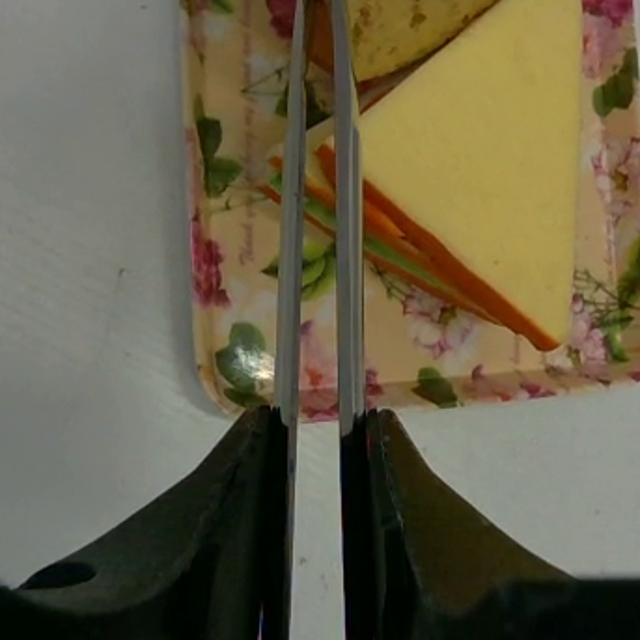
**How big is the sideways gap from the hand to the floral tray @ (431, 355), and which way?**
3.3 centimeters to the right

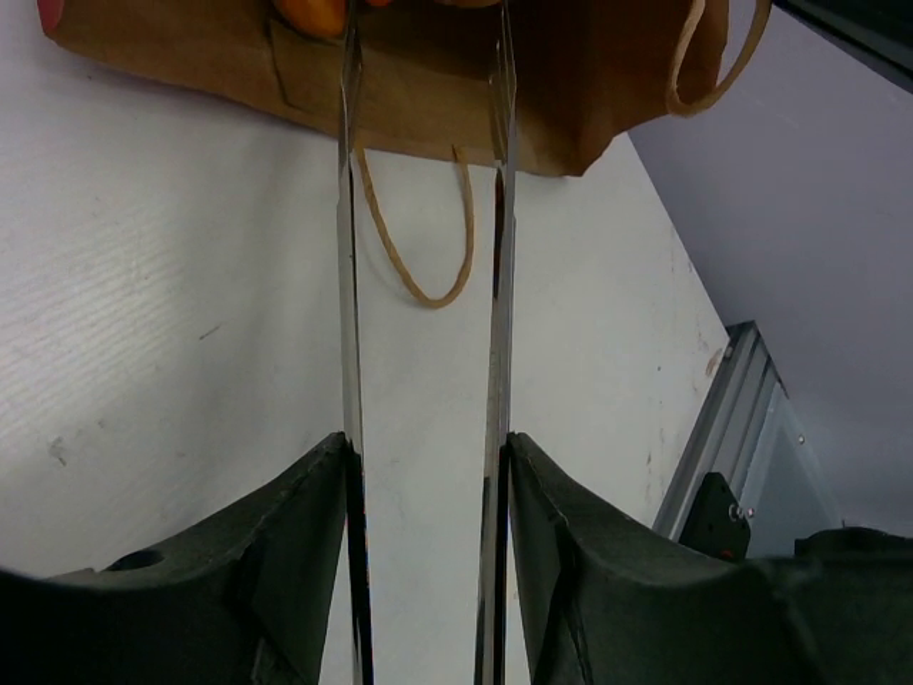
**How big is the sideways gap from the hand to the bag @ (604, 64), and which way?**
9.5 centimeters to the right

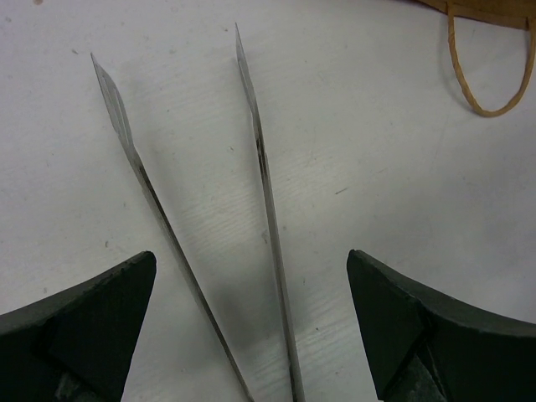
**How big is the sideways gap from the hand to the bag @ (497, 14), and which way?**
19.7 centimeters to the right

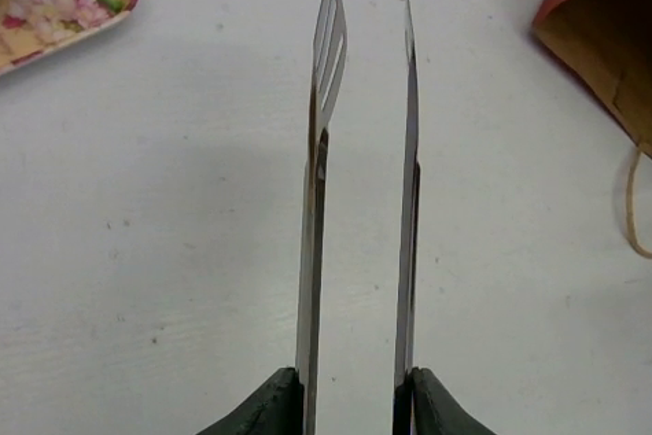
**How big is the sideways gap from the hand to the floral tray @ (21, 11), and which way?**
16.7 centimeters to the left

